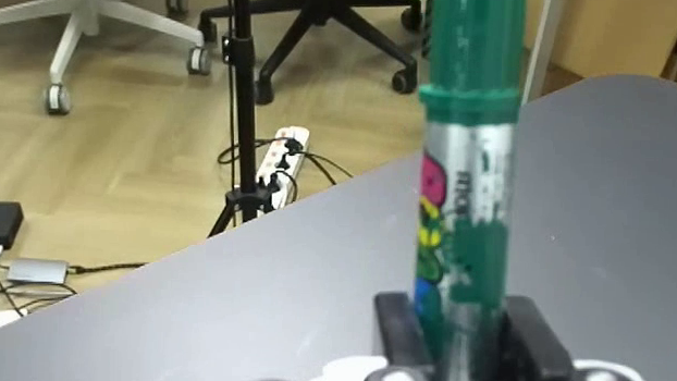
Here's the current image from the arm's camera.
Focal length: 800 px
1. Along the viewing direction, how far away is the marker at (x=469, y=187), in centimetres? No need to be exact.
15cm from the camera.
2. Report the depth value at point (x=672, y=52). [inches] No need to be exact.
64in or so.
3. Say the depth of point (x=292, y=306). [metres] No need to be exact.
It's 0.43m away.
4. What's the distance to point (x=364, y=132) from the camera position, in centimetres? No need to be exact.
Close to 199cm.
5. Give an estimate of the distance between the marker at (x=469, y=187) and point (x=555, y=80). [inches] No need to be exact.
Roughly 71in in a straight line.
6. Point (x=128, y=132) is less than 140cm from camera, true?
nope
